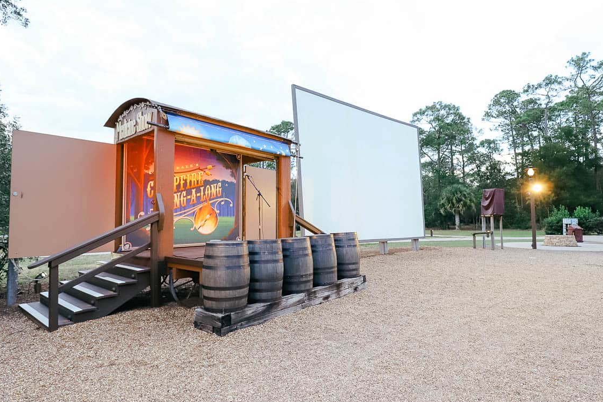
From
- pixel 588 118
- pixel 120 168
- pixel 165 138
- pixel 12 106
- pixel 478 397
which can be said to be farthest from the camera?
pixel 588 118

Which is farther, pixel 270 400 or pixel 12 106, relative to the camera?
pixel 12 106

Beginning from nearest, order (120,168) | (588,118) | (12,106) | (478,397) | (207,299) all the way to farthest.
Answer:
(478,397)
(207,299)
(120,168)
(12,106)
(588,118)

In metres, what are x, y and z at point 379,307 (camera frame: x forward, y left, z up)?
(3.75, -0.97, -1.33)

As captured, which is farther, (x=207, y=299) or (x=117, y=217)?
(x=117, y=217)

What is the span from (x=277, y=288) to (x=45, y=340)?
220cm

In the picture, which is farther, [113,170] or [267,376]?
[113,170]

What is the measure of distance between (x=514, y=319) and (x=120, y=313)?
4463mm

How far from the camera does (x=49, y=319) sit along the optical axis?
3.00 m

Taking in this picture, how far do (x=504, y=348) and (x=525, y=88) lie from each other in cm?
3672

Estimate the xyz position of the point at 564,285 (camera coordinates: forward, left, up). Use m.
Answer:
(4.92, -4.30, -1.38)

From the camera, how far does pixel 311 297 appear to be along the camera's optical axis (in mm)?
3731

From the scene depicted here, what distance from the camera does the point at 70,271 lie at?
6.12 meters

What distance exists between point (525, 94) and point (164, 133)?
1462 inches

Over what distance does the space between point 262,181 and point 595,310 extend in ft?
20.2

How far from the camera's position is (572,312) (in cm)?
352

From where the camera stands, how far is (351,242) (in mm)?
4502

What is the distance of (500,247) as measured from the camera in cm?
1041

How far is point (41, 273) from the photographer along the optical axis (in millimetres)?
4741

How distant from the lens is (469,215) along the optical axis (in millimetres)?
29032

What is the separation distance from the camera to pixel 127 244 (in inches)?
192

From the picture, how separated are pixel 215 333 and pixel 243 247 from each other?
2.79ft

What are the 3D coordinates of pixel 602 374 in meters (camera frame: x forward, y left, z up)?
(2.05, -2.05, -1.19)
